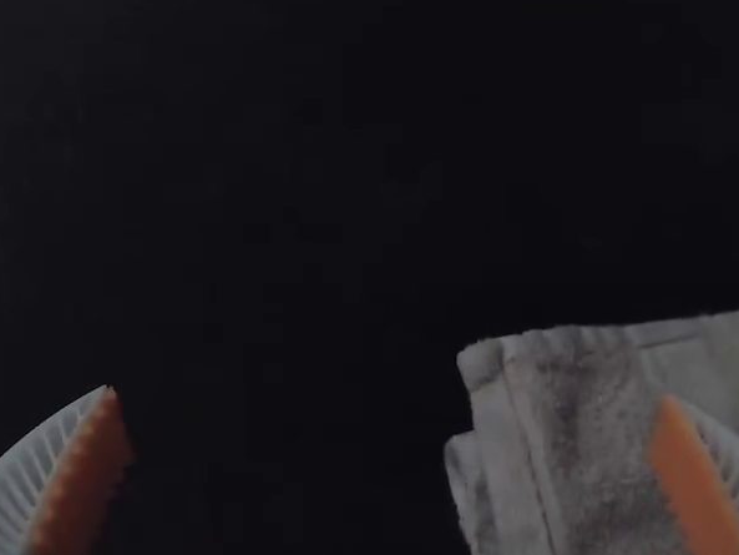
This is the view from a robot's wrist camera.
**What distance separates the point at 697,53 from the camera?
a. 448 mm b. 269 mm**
b

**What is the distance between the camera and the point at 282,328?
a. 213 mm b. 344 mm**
a

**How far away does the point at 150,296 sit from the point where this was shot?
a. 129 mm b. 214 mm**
b

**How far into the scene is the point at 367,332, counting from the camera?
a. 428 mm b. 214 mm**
b

